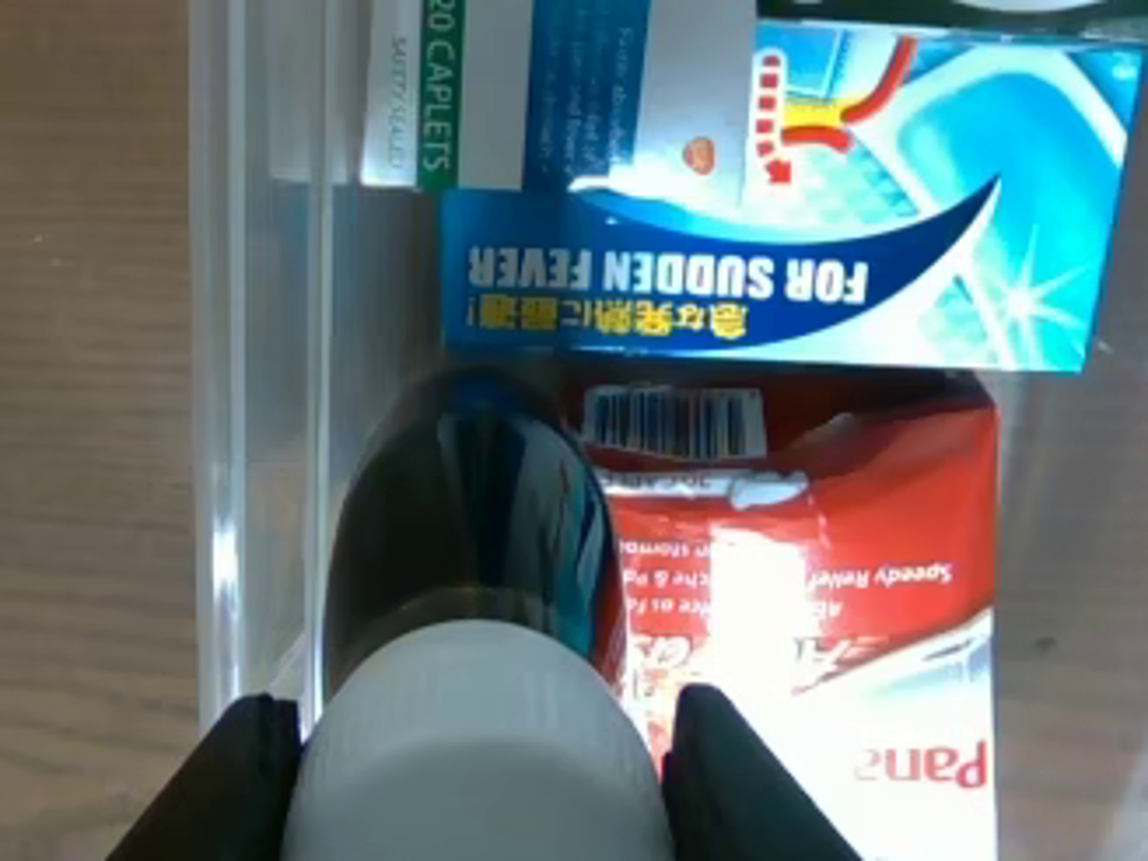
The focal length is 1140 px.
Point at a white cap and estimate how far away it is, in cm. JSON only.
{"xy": [477, 827], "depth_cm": 8.0}
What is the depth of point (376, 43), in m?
0.144
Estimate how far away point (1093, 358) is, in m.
0.205
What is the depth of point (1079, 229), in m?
0.166
